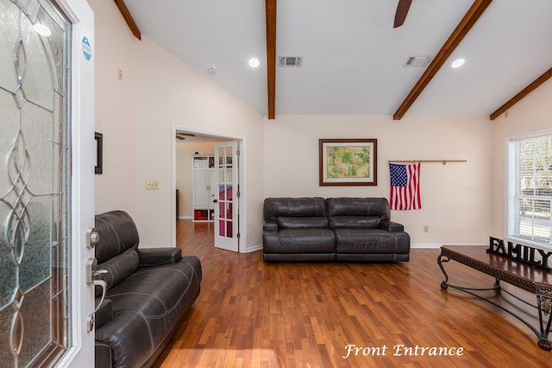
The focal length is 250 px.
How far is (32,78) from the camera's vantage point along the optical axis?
67 cm

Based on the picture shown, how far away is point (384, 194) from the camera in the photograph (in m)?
4.71

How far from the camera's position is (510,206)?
433cm

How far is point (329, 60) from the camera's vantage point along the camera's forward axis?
11.5 feet

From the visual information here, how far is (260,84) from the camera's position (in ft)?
12.9

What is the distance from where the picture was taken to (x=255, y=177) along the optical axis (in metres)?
4.54

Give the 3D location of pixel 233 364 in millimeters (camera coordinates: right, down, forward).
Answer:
(-298, 1256, 1719)

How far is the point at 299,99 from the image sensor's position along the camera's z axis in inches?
169

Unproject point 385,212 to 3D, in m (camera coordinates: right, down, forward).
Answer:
(1.91, 0.50, 4.27)

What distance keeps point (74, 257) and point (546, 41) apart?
526 cm

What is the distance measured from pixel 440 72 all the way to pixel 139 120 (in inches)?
170

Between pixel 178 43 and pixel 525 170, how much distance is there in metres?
5.75

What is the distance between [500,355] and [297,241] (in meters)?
2.34

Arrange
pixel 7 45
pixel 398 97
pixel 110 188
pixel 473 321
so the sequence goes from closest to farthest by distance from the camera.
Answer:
pixel 7 45
pixel 473 321
pixel 110 188
pixel 398 97

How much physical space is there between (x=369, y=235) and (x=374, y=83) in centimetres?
239

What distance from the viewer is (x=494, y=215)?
461cm

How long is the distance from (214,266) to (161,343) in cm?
191

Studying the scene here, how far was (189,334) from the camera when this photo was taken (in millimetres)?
2029

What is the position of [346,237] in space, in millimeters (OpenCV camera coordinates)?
(1060, 813, 3713)

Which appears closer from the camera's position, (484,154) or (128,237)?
(128,237)

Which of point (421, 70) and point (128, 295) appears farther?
point (421, 70)

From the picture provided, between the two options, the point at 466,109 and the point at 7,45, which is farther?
the point at 466,109

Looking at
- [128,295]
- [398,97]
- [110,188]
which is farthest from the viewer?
[398,97]
